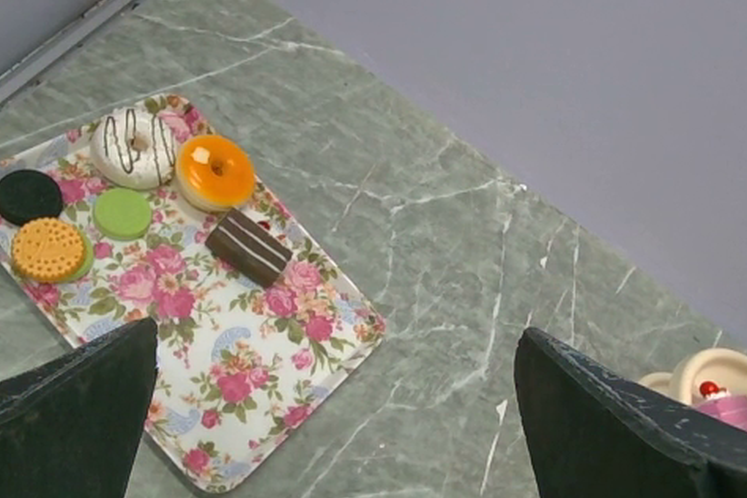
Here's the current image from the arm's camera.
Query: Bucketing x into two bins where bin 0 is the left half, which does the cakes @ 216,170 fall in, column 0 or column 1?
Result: column 0
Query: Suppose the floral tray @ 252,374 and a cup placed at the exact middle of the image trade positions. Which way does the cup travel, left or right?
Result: left
